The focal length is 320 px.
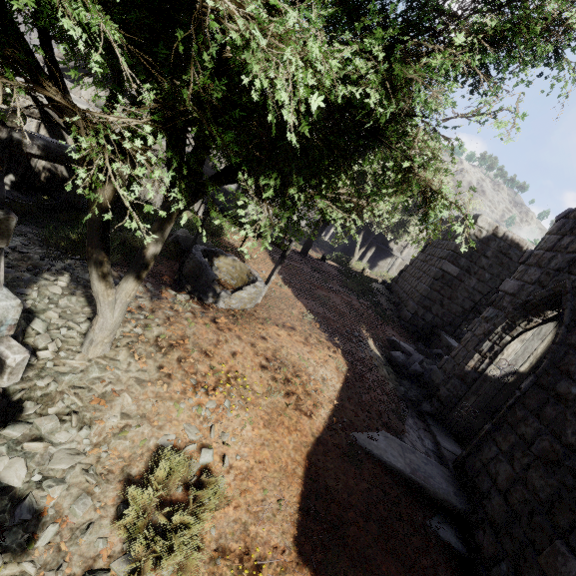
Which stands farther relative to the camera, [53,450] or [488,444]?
[488,444]

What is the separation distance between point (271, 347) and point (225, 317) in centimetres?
116

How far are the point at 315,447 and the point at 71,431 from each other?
3277 mm

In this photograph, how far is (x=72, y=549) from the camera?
2740 mm

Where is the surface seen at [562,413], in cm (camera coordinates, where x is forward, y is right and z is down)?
(496, 418, 192)

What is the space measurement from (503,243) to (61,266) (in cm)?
1416

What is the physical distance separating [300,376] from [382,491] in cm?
216

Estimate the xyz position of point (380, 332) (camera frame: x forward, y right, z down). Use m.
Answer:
(11.50, 3.31, 1.62)

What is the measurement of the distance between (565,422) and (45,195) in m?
14.3

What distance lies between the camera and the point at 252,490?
3919 millimetres

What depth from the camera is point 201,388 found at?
462 cm

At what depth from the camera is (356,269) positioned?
2313cm

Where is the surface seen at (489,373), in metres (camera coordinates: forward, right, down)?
(7.49, 4.65, 1.99)

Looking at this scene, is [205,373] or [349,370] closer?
[205,373]

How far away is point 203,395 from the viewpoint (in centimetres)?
464

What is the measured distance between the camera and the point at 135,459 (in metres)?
3.52

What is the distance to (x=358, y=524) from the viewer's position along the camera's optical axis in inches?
167

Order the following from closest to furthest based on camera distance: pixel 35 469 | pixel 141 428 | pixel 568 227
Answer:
pixel 35 469, pixel 141 428, pixel 568 227

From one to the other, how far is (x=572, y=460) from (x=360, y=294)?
978cm

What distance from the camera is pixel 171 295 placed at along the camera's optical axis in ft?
20.7

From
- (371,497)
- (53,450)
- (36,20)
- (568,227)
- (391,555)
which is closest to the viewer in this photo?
(36,20)

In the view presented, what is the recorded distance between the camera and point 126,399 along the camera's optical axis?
391 cm

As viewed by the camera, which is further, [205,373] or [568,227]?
[568,227]
